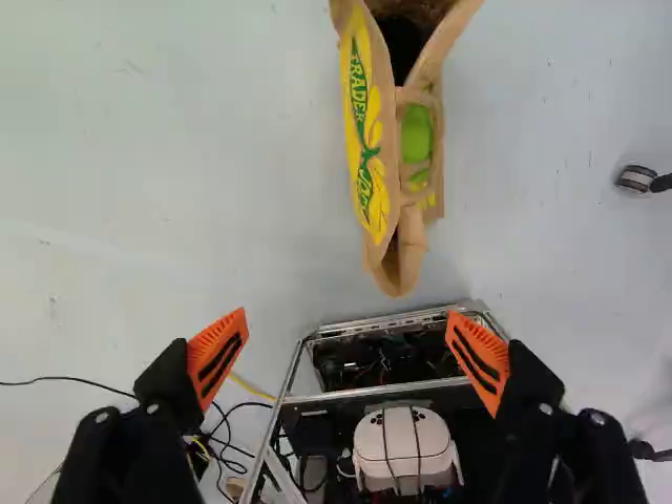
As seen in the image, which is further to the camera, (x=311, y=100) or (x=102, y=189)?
(x=102, y=189)

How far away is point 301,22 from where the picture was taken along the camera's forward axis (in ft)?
1.712

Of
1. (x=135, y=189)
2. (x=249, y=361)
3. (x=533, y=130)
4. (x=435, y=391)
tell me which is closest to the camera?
(x=435, y=391)

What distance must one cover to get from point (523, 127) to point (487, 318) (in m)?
0.469

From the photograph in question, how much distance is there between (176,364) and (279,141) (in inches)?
24.39

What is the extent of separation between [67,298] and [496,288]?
4.799ft

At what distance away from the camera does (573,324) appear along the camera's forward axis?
2.611 feet

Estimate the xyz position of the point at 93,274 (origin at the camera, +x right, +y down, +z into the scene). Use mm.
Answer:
(-849, 42, 832)

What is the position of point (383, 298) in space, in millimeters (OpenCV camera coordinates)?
(119, 115, 786)

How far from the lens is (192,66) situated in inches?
22.42

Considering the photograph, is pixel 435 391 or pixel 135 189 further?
pixel 135 189

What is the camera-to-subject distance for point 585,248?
0.697 m

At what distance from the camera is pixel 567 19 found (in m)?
0.499

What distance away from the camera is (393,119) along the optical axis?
307 millimetres

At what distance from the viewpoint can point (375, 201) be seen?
0.412 m

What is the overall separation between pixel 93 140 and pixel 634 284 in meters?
1.585

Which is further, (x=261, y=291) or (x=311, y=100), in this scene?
(x=261, y=291)

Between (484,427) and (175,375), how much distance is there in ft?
1.783

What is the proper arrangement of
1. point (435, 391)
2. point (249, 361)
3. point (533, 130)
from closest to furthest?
point (435, 391) → point (533, 130) → point (249, 361)

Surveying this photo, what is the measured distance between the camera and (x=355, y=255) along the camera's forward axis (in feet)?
2.409

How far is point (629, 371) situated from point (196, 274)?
1523 millimetres

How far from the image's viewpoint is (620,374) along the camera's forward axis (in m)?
0.867

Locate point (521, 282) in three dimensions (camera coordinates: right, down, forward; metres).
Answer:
(0.524, 0.063, 0.748)
